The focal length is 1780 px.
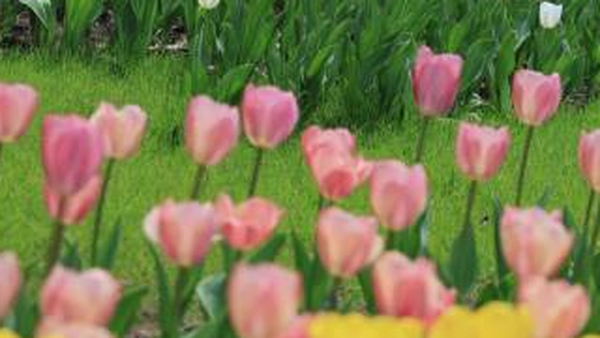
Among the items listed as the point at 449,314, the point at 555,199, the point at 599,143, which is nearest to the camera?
the point at 449,314

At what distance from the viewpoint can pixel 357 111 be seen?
5019 mm

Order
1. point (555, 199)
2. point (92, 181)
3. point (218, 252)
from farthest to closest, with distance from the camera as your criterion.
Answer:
point (555, 199) > point (218, 252) > point (92, 181)

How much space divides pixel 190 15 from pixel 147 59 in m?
0.21

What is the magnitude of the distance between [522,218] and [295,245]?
1.96 feet

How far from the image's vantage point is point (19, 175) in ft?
13.0

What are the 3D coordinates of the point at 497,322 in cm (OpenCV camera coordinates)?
(21, 16, 186)

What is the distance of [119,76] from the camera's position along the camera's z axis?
521cm

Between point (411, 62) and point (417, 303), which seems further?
point (411, 62)

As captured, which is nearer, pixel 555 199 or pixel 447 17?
pixel 555 199

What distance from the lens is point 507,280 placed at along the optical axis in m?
2.98

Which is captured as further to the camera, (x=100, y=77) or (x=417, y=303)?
(x=100, y=77)

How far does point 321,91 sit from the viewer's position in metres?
4.96

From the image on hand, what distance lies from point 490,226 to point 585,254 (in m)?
1.12

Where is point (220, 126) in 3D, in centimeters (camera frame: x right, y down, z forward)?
(-12, -6, 258)

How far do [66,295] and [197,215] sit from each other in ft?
1.04

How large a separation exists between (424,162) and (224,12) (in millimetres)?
1128

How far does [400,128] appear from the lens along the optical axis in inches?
199

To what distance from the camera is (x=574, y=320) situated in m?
2.08

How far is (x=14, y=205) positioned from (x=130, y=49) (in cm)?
173

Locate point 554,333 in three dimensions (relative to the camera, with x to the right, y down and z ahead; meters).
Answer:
(0.30, 0.19, 2.09)

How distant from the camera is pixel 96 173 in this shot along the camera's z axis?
2305 mm

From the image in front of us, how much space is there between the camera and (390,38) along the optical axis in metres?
5.12
